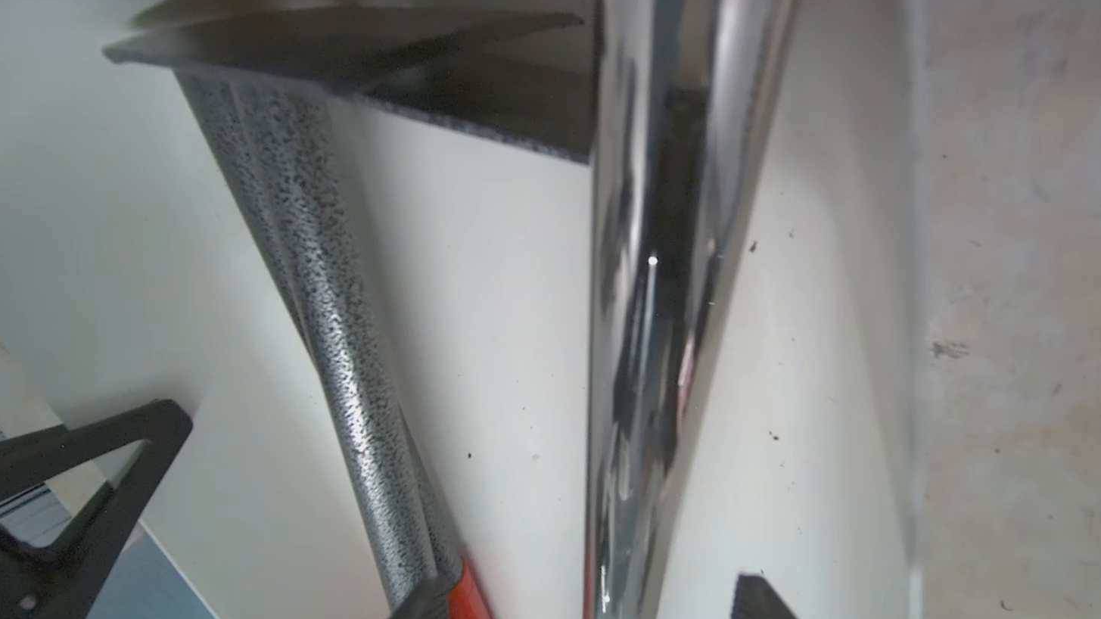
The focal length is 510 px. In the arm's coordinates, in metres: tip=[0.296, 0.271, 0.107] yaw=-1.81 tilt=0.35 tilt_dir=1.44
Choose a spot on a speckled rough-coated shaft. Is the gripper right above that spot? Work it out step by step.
Speckled rough-coated shaft: pixel (267, 129)
Where the gripper would land: (692, 321)
Offset right in the picture ≈ -0.116 m
Offset up in the picture ≈ 0.058 m
Picture right, in the arm's axes = (cos(yaw), sin(yaw)) = (cos(-1.81), sin(-1.81)) = (-0.237, -0.972)
Picture up, in the arm's axes = (-sin(yaw), cos(yaw)) = (0.972, -0.237)
Move = offset right * picture right + offset up * picture up = -0.116 * (-0.237, -0.972) + 0.058 * (0.972, -0.237) = (0.084, 0.099) m
Goal = tip + move = (0.296, 0.271) + (0.084, 0.099) = (0.380, 0.370) m
Distance to move = sqrt(0.084^2 + 0.099^2) = 0.130 m
Lined up (within 0.02 m)? 0.130 >= 0.02, so no
